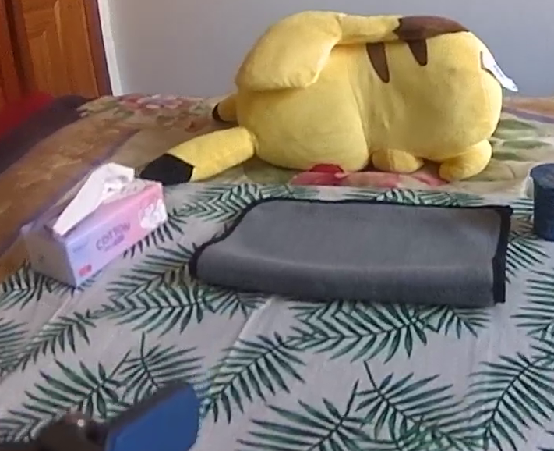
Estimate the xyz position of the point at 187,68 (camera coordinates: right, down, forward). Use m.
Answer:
(-0.337, -0.561, 2.018)

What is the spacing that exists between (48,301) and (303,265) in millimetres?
269

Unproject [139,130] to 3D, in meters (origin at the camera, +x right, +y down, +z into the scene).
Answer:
(-0.255, -0.171, 1.024)

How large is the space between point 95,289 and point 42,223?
98 mm

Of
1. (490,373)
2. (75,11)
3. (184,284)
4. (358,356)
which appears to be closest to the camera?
(490,373)

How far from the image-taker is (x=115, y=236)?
61.3 cm

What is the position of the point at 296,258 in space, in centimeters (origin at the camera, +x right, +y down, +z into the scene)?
(1.8, 3.1, 54.3)

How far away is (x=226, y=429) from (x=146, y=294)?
0.198 m

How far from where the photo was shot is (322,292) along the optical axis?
1.657 ft

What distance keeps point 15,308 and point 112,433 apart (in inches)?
20.63

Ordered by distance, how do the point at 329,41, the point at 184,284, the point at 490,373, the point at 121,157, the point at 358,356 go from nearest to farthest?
the point at 490,373 → the point at 358,356 → the point at 184,284 → the point at 329,41 → the point at 121,157

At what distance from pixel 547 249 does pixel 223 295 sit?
0.324m

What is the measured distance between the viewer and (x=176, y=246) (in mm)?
629

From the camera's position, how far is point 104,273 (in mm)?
598

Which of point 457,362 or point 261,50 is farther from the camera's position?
point 261,50

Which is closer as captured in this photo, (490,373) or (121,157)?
(490,373)

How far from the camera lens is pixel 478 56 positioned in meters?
0.717

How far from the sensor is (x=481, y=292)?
1.502ft

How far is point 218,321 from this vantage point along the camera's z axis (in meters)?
0.498

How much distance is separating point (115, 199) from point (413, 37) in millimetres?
442

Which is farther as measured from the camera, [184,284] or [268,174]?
[268,174]

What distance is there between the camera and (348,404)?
0.391 metres

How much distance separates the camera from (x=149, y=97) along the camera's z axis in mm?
1183
